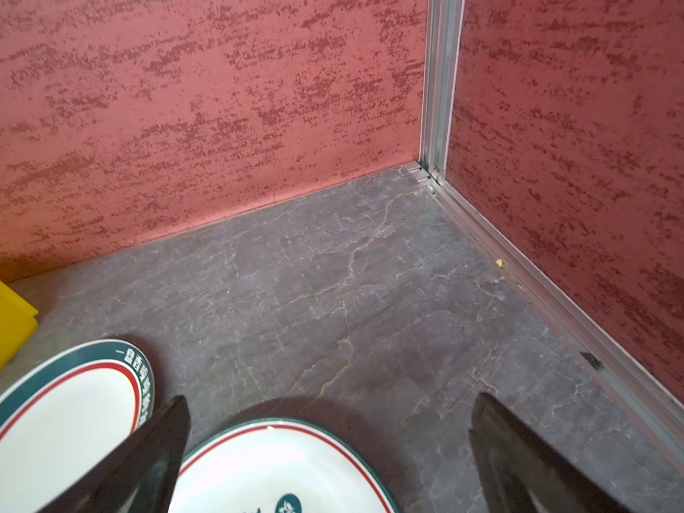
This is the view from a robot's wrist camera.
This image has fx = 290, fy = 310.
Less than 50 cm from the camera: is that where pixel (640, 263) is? Yes.
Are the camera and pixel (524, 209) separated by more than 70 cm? No.
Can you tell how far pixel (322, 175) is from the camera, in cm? ~48.4 cm.
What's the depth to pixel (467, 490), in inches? ~7.9 in.
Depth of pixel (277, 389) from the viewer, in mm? ~260 mm.
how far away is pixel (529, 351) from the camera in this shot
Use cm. ~25.5 cm.
